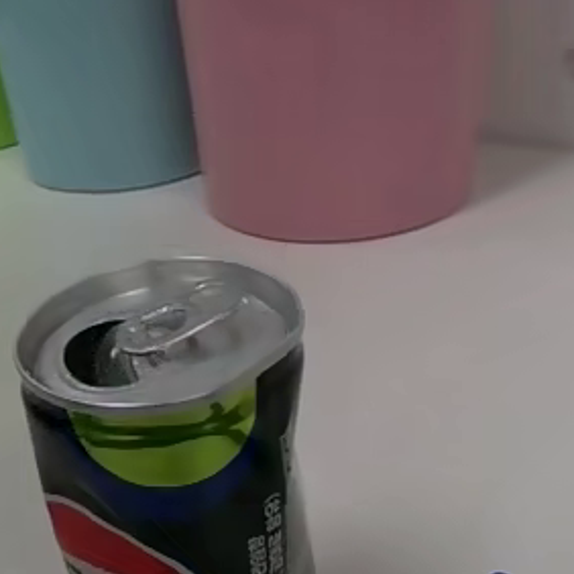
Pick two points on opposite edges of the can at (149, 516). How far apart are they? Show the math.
Physical size ≈ 4.7 cm
Opposite edges: (51, 522), (303, 507)
Apparent size = √((303 − 51)² + (522 − 507)²) = 252 px
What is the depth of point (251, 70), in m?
0.369
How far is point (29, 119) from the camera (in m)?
0.500
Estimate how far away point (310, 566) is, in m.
0.171
